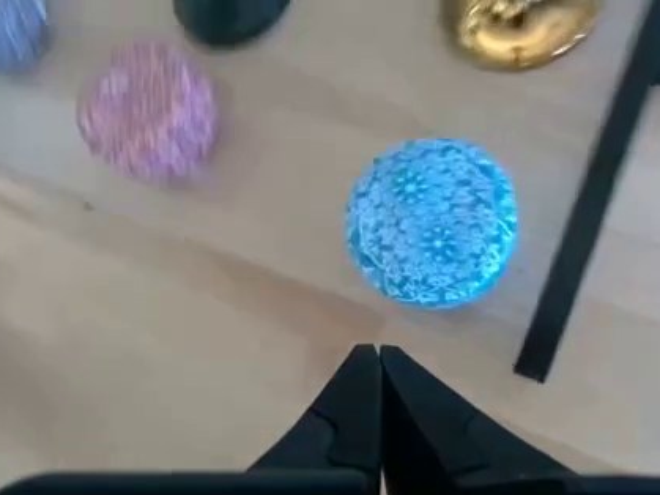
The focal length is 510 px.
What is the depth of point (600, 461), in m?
0.318
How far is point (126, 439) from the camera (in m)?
0.429
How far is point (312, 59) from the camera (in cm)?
25.4
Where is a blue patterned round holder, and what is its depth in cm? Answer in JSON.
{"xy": [432, 212], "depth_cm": 18.5}
